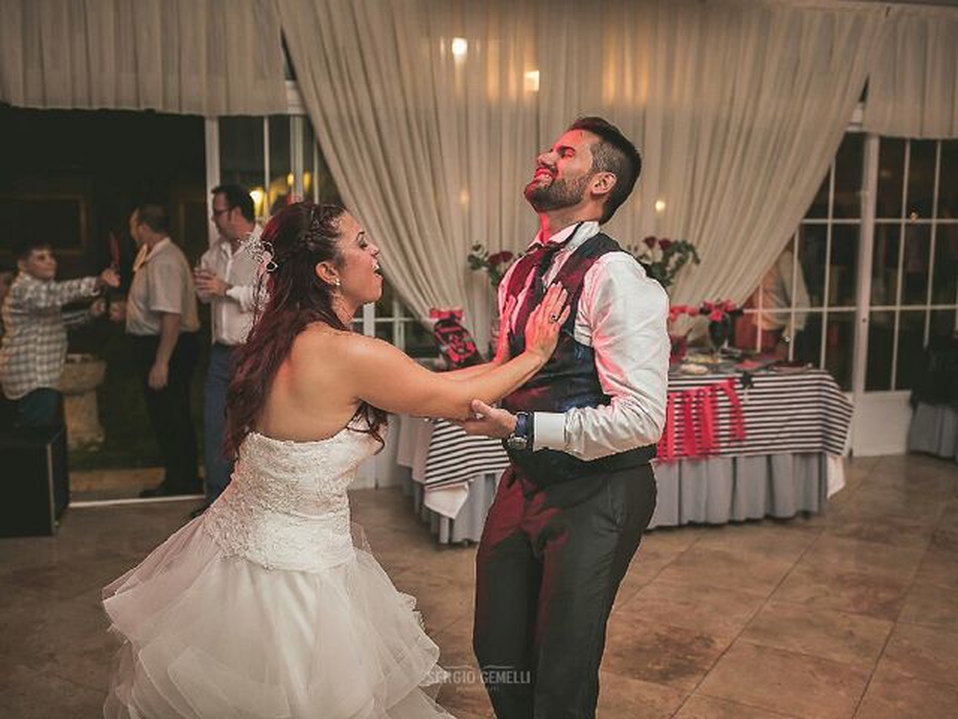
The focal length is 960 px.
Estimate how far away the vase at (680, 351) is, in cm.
470.9
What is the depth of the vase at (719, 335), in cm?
485.5
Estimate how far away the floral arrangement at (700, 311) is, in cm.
494.1
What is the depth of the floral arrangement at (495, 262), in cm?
509.4
